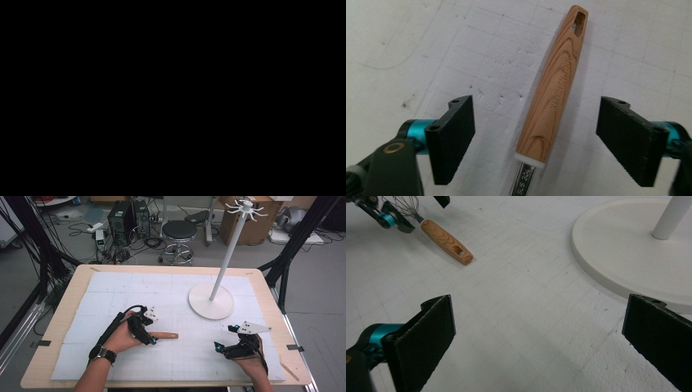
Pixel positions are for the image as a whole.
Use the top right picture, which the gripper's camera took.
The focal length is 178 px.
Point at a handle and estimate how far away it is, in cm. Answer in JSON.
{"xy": [554, 89], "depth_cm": 11.3}
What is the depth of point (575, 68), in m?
0.124
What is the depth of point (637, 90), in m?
0.133
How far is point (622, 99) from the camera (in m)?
0.132
